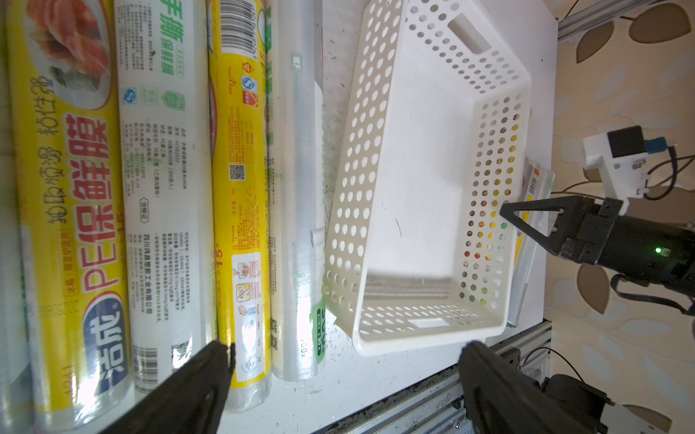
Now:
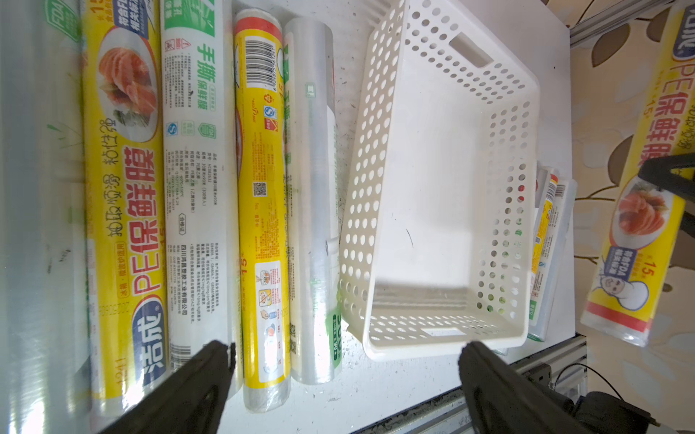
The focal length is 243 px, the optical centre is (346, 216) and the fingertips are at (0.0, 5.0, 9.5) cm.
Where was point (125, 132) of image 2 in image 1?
[66, 96]
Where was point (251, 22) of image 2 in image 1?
out of view
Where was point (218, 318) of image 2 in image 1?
[189, 316]
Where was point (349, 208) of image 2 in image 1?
[338, 196]
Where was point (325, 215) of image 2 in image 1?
[311, 203]
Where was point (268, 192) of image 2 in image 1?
[247, 176]
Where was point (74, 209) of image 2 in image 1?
[0, 189]
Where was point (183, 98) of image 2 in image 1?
[143, 58]
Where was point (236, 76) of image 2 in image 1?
[209, 38]
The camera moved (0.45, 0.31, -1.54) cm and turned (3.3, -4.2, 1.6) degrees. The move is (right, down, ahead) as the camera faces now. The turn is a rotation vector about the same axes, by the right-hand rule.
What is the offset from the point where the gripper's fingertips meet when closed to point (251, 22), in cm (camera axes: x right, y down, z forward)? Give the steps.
Match in image 1: out of view, so can't triangulate
Depth: about 19.8 cm
Right of the camera: about -7.8 cm
Down from the camera: about -14.9 cm
From the fingertips = (right, down, depth) - fingertips = (-7.8, -14.9, 19.8) - (0.0, 5.0, 9.5) = (-7.8, -19.9, 10.3) cm
Between the fingers? no
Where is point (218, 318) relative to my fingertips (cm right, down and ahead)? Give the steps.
Match in image 1: (189, 316)
Lens distortion: small
Corrected for the turn = (189, 316) rotated by (-3.3, 4.2, -1.6) degrees = (212, 332)
Disparity in y = 332 - 318 = 14 px
Pixels from centre = 332 - 216 = 116 px
Depth = (focal length * move down - pixels from centre * move ahead) / disparity = (243 * 0.31 - 116 * (-1.54)) / 14 = (75.33 - (-178.64)) / 14 = 253.97 / 14 = 18.1 cm
Right of the camera: about -9.6 cm
Down from the camera: about 7.1 cm
From the fingertips = (right, down, depth) - fingertips = (-9.6, 7.1, 18.1) - (0.0, 5.0, 9.5) = (-9.6, 2.1, 8.6) cm
Between the fingers? no
